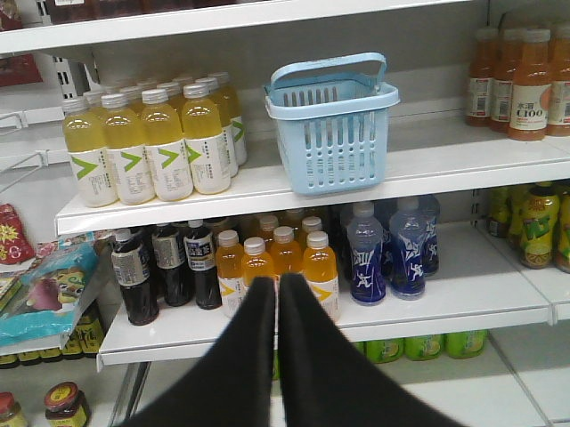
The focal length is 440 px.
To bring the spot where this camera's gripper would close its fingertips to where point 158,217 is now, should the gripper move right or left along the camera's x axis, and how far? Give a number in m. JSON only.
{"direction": "left", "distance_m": 0.196}

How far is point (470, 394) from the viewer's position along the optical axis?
97.9cm

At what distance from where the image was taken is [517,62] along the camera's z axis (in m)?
0.82

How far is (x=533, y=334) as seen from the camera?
110.7cm

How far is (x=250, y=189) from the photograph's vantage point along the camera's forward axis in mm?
772

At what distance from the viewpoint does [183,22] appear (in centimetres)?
62.9

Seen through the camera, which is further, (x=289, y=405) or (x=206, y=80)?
(x=206, y=80)

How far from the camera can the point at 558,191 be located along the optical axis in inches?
35.08

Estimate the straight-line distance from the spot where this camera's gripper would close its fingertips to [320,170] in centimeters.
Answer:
57.3

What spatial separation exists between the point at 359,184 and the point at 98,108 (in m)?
0.45

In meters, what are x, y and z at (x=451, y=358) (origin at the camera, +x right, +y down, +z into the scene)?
(0.431, 0.396, 1.079)

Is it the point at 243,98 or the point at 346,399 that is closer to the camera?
the point at 346,399

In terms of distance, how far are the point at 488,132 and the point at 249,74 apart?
527 mm

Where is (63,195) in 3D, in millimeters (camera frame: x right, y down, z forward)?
(-519, -3, 1091)

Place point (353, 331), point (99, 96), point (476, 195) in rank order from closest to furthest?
point (99, 96), point (353, 331), point (476, 195)

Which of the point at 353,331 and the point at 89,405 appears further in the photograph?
the point at 89,405

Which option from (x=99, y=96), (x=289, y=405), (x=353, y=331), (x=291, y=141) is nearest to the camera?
(x=289, y=405)

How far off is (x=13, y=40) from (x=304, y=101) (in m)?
0.50

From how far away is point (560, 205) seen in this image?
89.7 centimetres

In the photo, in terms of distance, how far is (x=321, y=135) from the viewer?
0.66m

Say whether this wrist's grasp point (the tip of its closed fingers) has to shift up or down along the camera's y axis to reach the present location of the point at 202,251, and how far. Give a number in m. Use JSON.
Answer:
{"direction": "down", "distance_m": 0.082}

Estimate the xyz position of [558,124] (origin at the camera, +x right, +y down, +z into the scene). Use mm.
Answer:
(533, -135, 826)

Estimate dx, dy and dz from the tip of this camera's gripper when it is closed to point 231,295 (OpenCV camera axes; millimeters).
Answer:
(-87, 170, 763)

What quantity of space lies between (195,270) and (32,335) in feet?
1.04

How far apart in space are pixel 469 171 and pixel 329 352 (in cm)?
73.4

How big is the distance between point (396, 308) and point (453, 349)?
0.29 m

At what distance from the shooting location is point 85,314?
117.6 cm
